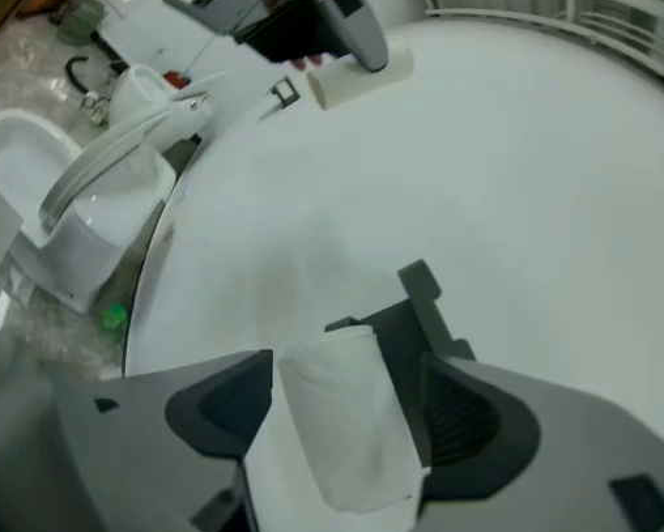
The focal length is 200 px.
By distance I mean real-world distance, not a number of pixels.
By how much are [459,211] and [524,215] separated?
90mm

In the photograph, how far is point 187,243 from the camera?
0.548 meters

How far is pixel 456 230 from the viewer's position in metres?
0.225

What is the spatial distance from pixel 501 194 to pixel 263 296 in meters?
0.400

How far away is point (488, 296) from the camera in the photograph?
7.11 inches

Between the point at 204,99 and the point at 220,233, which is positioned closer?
the point at 220,233

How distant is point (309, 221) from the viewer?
1.137 ft

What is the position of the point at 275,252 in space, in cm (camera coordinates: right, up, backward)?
(-10.3, 2.3, -35.0)

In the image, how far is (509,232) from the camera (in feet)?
0.626

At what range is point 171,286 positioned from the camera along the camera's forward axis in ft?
1.605

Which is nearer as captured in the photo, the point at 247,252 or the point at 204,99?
the point at 247,252

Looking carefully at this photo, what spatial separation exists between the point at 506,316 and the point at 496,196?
16.7 cm

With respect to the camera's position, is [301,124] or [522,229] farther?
[301,124]

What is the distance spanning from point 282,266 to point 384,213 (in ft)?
0.614

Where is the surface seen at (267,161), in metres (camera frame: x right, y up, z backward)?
(-0.201, 0.317, -0.544)

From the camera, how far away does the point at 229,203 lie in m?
0.525

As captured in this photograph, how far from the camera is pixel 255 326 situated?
0.304 m
